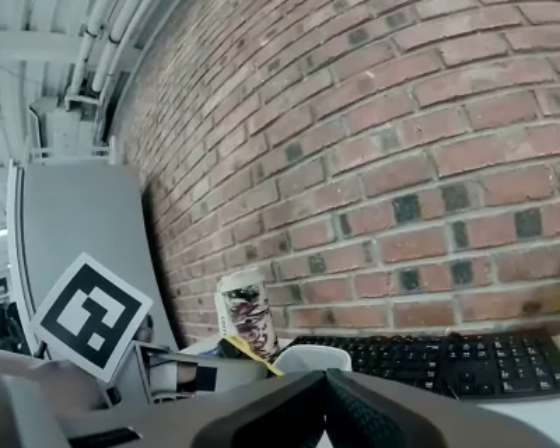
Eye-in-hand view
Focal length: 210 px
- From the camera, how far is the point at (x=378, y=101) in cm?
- 31.9 cm.
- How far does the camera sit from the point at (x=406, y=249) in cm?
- 29.3 cm.
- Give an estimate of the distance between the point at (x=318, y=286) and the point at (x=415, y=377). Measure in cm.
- 25.6 cm.
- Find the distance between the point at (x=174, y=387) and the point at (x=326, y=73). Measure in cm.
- 51.4 cm.
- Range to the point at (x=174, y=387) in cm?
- 12.9 cm.
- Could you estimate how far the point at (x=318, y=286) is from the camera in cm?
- 40.6 cm.
